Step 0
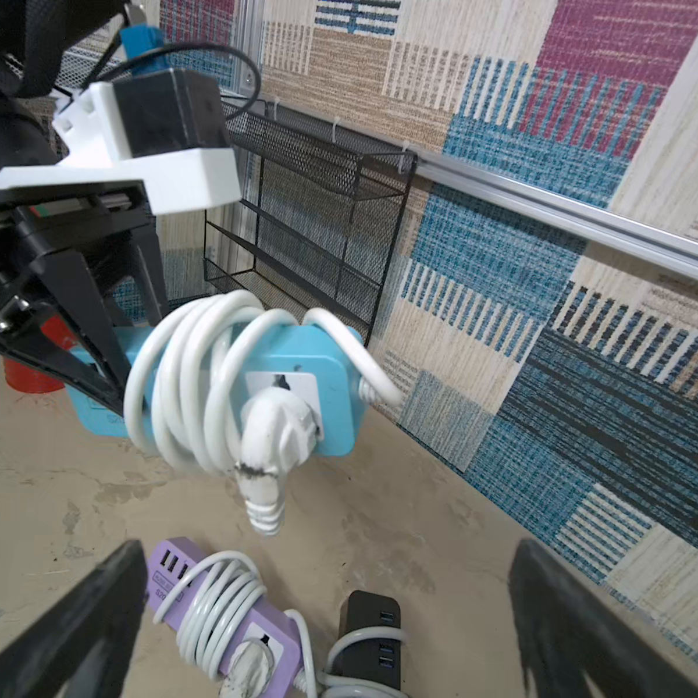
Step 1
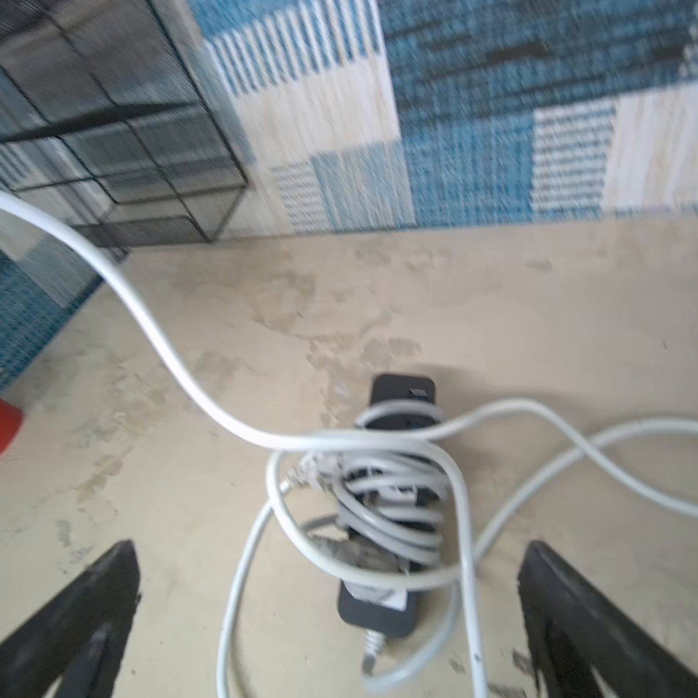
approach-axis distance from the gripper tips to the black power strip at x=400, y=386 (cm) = 19.7
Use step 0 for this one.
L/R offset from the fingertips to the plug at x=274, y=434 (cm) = 2.4 left
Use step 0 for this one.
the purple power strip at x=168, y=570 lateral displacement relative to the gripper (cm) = 14.7 left
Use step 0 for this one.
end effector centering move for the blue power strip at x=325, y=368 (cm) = 0.3 left; 0.6 up
